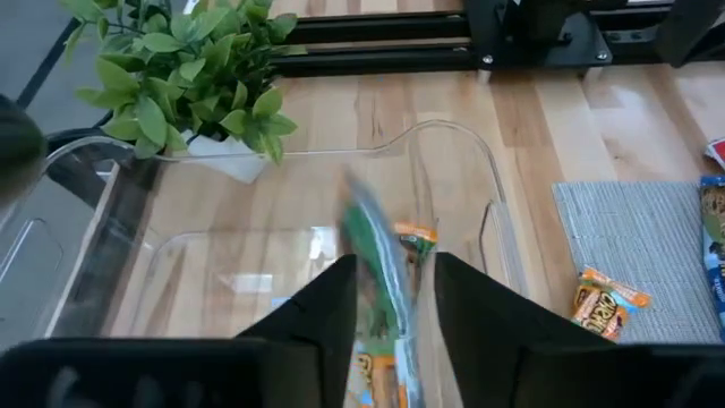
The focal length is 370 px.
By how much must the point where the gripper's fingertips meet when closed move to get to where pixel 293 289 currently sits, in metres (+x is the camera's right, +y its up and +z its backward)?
(-0.063, -0.041, -0.161)

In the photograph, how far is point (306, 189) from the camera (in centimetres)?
31.7

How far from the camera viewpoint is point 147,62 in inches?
7.88

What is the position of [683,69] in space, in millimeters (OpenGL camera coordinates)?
(318, 137, -362)

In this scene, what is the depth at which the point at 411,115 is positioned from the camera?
356 millimetres

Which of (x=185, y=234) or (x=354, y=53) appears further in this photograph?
(x=354, y=53)

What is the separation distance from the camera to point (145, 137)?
0.709ft

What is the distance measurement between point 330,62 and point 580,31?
0.829 ft

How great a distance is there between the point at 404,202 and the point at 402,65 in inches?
6.48

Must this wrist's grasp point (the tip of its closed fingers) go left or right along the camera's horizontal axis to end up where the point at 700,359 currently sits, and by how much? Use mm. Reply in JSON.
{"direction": "right", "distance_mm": 22}

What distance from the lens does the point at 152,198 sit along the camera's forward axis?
0.322m

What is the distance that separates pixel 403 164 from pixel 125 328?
25.0cm

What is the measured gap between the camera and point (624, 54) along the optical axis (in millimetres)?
364

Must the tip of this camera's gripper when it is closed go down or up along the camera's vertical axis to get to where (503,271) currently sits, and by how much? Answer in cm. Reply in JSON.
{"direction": "down", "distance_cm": 2.8}

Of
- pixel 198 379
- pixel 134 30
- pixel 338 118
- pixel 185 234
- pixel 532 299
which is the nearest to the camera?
pixel 198 379

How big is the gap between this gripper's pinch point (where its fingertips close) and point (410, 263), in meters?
0.149

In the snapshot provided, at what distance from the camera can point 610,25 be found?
37.8cm

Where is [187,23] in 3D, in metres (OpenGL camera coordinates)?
(-0.099, 0.102, -0.202)

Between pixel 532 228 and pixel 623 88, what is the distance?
0.192m

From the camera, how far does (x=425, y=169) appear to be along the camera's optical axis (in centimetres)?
32.1

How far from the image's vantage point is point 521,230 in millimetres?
286

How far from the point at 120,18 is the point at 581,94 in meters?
0.380

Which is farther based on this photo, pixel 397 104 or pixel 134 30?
pixel 397 104

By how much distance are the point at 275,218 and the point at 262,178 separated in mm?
45

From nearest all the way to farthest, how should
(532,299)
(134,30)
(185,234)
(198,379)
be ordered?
(198,379), (134,30), (532,299), (185,234)

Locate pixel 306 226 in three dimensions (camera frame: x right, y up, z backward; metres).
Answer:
(-0.048, -0.015, -0.298)

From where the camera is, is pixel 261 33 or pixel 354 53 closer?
pixel 261 33
